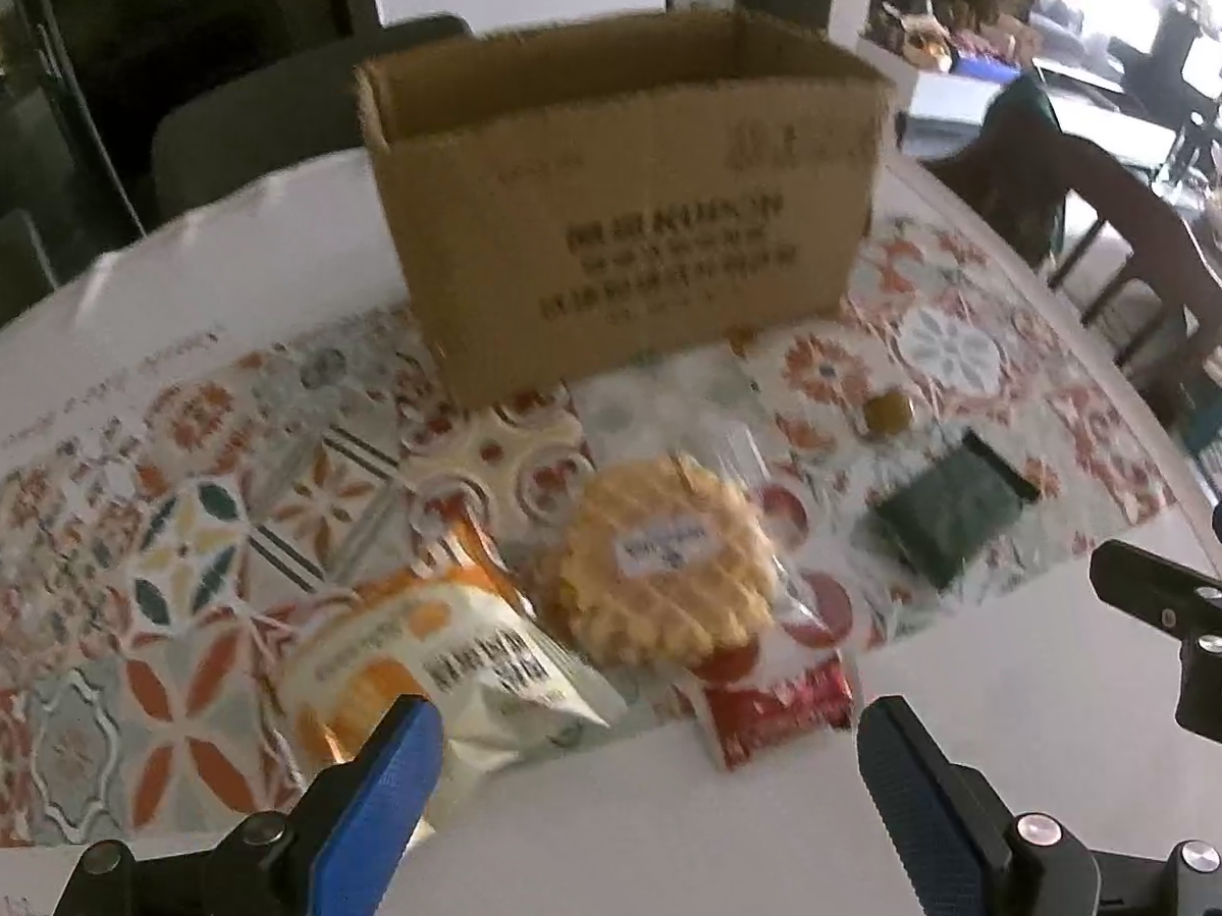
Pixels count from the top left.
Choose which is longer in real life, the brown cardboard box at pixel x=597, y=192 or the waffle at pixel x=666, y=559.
The brown cardboard box.

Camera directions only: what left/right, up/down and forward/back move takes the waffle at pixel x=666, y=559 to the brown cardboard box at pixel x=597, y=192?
Left by 1.0 inches, up by 5.7 inches, back by 0.7 inches.

